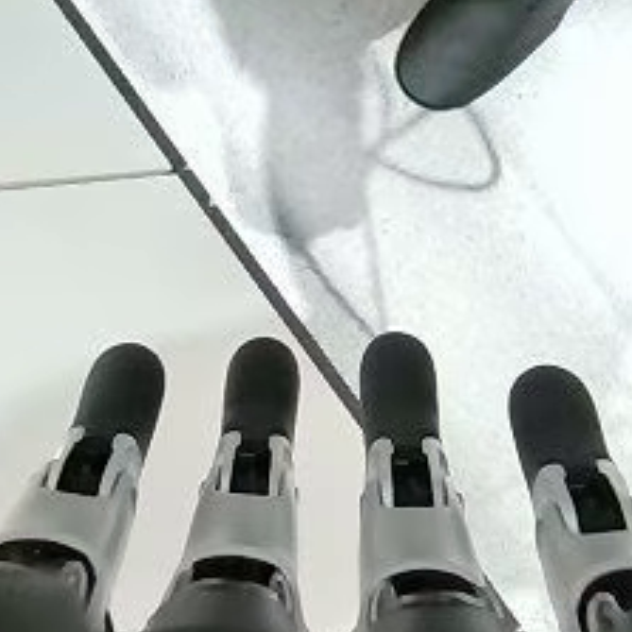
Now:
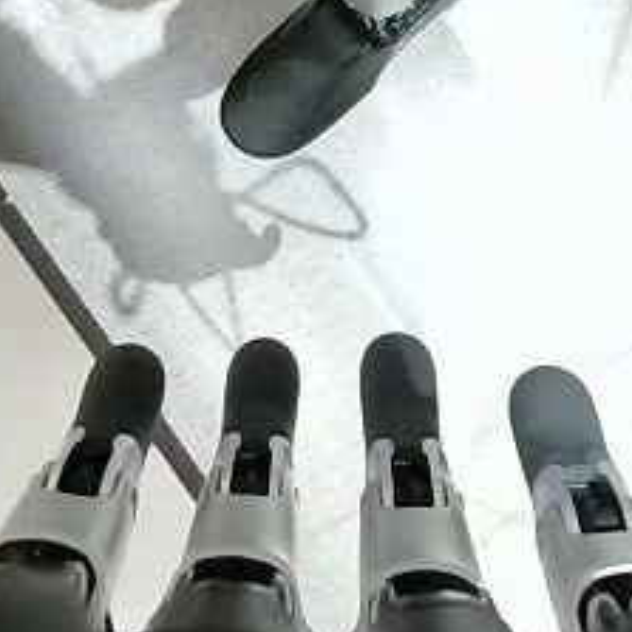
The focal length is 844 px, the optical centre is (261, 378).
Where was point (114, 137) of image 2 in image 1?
[287, 98]
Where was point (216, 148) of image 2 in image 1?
[390, 102]
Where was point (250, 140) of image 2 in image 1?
[426, 91]
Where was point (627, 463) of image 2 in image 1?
out of view
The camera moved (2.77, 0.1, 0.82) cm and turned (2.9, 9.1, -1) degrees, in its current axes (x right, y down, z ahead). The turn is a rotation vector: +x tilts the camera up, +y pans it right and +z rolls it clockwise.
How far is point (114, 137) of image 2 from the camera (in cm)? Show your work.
In image 1: (287, 98)
Lens distortion: small
Without the rotation = (287, 98) rotated by (-2.9, -9.1, 1) degrees = (157, 142)
Parallax in x = 157 - 114 = 43 px
Pixels from centre = 157 - 261 = -104 px
Depth = (focal length × move right - pixels from centre × move ahead) / parallax = (844 × 2.77 - (-104) × 0.82) / 43 = (2337.88 - (-85.28)) / 43 = 2423.16 / 43 = 56.4 cm
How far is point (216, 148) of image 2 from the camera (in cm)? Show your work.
In image 1: (390, 102)
Lens distortion: small
Without the rotation = (390, 102) rotated by (-2.9, -9.1, 1) degrees = (258, 153)
Parallax in x = 258 - 216 = 42 px
Pixels from centre = 258 - 261 = -3 px
Depth = (focal length × move right - pixels from centre × move ahead) / parallax = (844 × 2.77 - (-3) × 0.82) / 42 = (2337.88 - (-2.46)) / 42 = 2340.34 / 42 = 55.7 cm
